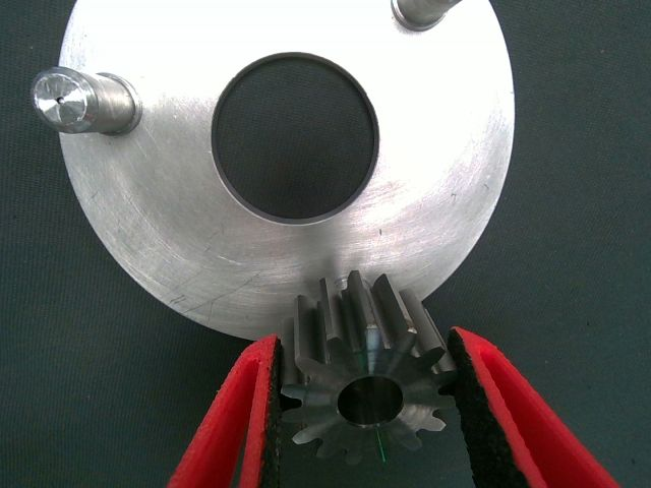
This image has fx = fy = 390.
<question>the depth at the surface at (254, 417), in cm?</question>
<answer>6.9 centimetres</answer>
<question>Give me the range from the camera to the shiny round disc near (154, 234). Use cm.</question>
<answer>12.6 centimetres</answer>
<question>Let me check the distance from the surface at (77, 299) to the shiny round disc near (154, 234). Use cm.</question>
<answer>3.9 centimetres</answer>
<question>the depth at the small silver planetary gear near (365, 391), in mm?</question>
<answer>91 millimetres</answer>
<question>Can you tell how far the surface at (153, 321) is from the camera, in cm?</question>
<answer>13.9 centimetres</answer>
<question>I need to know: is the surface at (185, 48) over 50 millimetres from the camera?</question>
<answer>Yes</answer>
